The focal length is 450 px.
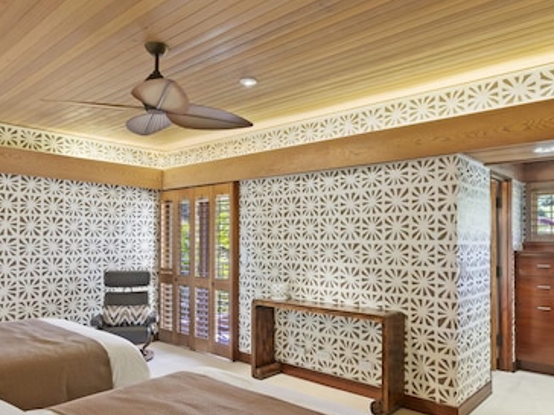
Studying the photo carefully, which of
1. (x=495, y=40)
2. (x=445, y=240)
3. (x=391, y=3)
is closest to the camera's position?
(x=391, y=3)

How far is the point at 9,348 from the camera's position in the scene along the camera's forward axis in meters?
2.91

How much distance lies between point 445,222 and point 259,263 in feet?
7.05

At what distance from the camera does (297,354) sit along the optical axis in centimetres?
451

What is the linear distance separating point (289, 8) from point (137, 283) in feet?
12.6

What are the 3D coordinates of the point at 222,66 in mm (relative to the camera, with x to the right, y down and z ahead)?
(-387, -1004, 3265)

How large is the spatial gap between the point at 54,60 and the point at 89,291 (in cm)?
303

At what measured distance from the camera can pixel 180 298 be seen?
5734 millimetres

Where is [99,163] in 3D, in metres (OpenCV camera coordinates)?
(-2.09, -0.51, 5.30)

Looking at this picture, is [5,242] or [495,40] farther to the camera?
[5,242]

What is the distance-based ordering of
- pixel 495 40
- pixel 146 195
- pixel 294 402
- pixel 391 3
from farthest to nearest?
pixel 146 195
pixel 495 40
pixel 391 3
pixel 294 402

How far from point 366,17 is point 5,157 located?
388 centimetres

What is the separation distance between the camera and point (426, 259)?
363 centimetres

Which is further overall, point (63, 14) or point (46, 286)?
point (46, 286)

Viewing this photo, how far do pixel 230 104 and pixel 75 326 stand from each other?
2347mm

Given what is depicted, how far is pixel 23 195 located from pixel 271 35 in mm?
3474

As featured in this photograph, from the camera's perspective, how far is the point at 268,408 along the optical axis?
1.88 meters

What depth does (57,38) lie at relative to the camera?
110 inches

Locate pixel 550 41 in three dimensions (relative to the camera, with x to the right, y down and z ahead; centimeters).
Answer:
(175, -106, 293)

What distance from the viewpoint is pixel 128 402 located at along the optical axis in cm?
197

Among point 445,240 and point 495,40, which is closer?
point 495,40

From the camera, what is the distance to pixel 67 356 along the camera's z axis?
2.88 meters

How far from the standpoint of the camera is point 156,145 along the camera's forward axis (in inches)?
234
